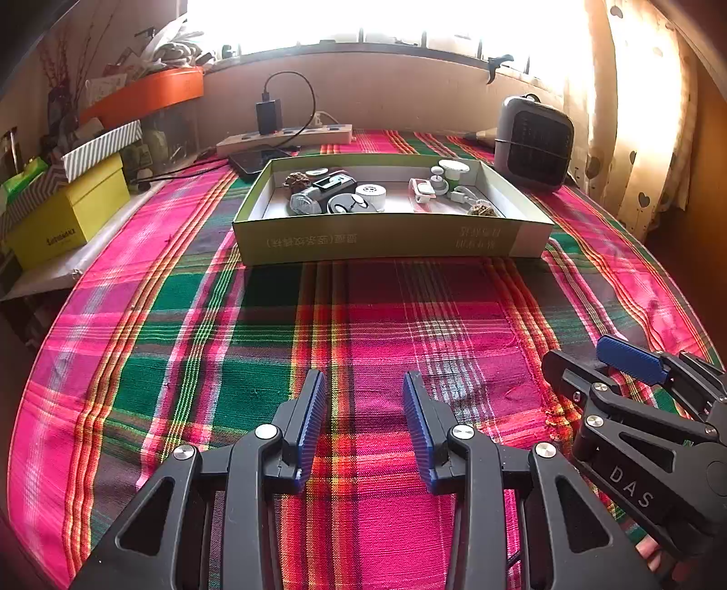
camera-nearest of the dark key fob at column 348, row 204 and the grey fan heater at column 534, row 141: The dark key fob
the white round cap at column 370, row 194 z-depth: 22.6 centimetres
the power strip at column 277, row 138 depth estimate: 41.4 centimetres
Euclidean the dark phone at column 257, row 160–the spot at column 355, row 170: 16.8 centimetres
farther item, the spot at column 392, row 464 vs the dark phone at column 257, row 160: The dark phone at column 257, row 160
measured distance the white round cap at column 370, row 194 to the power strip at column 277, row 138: 31.9 centimetres
